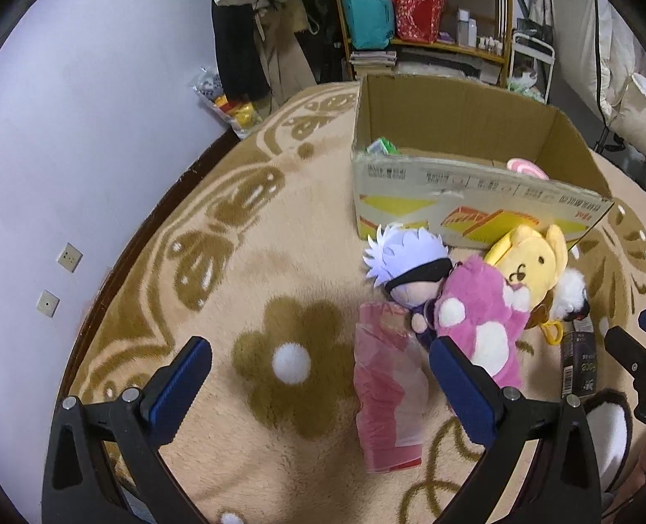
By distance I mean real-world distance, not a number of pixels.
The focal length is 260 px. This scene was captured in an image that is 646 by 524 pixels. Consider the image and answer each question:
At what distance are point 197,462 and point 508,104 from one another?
478mm

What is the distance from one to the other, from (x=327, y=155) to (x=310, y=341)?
0.235 metres

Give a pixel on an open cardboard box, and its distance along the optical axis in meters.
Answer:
(470, 187), 0.155 meters

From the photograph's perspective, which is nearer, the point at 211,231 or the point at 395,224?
the point at 395,224

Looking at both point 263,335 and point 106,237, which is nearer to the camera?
point 263,335

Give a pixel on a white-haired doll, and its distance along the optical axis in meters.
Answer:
(403, 266), 0.183 meters

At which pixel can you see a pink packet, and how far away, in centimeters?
(387,388), 16.4 centimeters

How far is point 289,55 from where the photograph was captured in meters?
0.815

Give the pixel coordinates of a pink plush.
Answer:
(487, 321)

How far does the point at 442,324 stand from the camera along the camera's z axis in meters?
0.150

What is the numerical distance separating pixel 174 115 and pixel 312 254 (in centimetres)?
106.5

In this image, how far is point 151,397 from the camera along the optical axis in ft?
0.194

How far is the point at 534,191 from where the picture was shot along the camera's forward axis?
0.138 m

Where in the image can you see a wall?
(94, 137)

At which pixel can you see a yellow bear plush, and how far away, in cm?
(530,263), 15.6 cm

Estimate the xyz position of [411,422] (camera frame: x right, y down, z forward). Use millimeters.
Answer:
(64, 114, 151)

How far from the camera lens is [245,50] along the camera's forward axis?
71.2 centimetres

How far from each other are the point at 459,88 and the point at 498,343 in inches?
9.79

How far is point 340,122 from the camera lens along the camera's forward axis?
1.175 feet

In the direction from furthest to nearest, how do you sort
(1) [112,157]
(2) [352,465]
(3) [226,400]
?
(1) [112,157], (3) [226,400], (2) [352,465]

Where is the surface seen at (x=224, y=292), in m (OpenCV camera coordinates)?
(-0.100, 0.031, 0.247)

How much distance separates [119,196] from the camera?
0.770m

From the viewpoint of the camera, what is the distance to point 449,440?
0.489 ft
